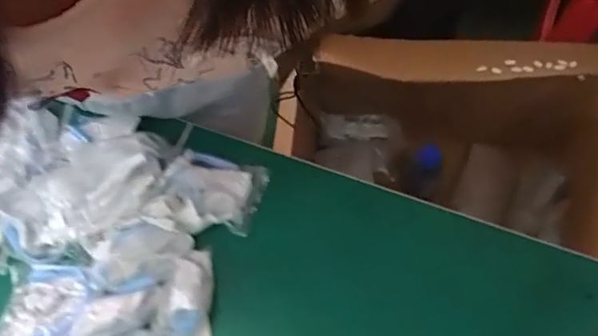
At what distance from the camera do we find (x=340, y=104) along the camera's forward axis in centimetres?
124.9

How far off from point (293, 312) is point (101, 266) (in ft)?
0.584

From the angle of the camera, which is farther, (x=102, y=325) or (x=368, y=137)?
(x=368, y=137)

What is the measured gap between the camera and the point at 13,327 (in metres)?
0.479

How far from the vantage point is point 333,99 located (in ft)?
4.101

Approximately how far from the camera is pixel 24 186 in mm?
535

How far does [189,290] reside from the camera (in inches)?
18.46

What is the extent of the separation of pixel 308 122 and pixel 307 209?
0.694 metres

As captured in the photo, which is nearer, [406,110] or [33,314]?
[33,314]

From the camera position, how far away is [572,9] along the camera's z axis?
1146mm

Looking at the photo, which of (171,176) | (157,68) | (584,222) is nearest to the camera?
(157,68)

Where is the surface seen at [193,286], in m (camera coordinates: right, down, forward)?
(-0.089, 0.100, 0.472)

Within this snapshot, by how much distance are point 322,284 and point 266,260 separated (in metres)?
0.058

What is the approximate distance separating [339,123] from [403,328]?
2.531ft

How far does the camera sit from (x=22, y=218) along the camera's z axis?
519 mm

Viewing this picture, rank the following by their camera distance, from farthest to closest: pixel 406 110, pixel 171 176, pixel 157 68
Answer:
pixel 406 110 → pixel 171 176 → pixel 157 68

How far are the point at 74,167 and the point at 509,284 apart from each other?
40.3cm

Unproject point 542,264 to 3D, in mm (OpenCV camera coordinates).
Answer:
(205, 81, 472)

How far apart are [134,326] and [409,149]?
862 millimetres

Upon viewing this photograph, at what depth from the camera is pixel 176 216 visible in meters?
0.496

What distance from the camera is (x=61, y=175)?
0.522 metres

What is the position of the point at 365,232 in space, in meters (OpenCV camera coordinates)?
(0.065, 0.062, 0.543)

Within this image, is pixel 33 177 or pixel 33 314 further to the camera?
pixel 33 177
